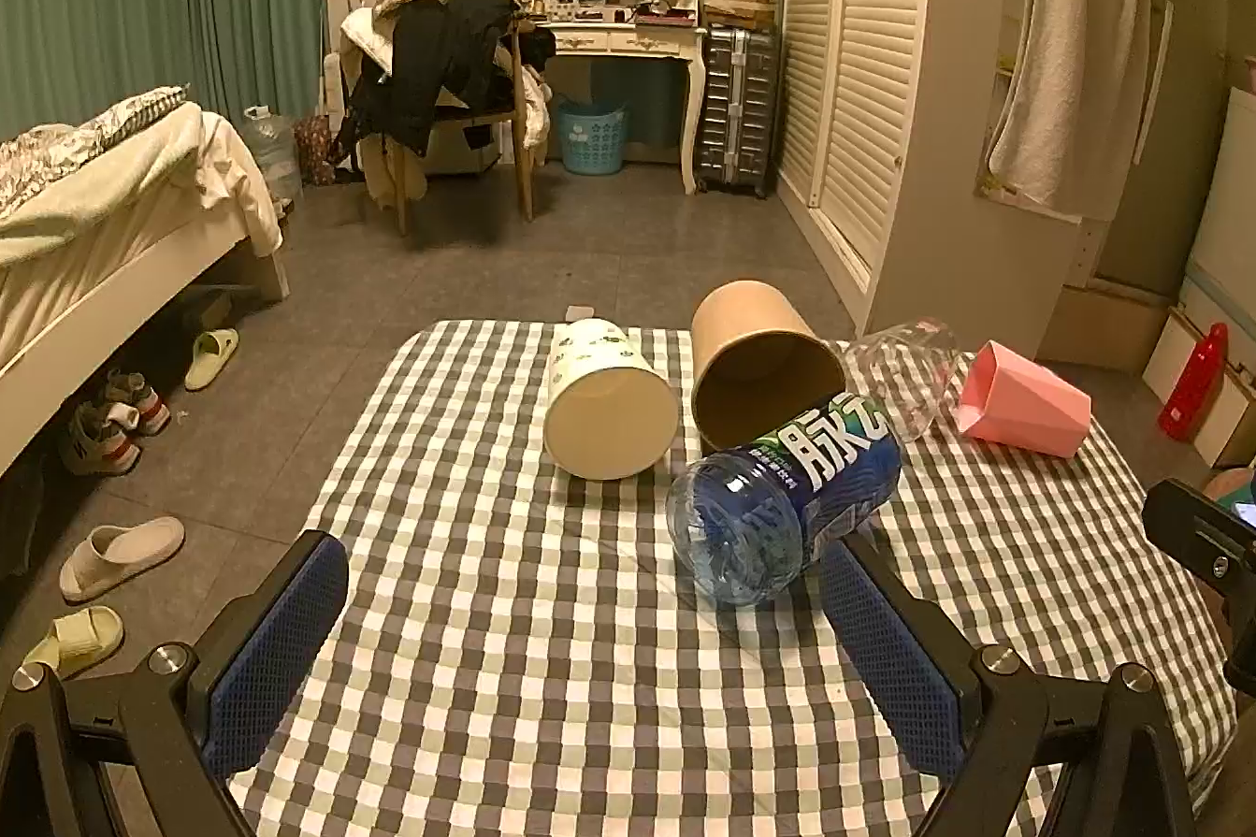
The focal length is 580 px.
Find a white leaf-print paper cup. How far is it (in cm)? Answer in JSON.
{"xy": [604, 403], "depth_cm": 29.2}
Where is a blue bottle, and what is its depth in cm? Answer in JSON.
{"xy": [782, 506], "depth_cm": 22.0}
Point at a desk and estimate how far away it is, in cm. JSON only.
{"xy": [632, 43], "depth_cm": 198.8}
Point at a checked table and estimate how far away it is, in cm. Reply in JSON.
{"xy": [567, 716], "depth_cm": 20.3}
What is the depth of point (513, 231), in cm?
194.9
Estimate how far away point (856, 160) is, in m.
1.524
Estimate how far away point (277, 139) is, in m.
2.230
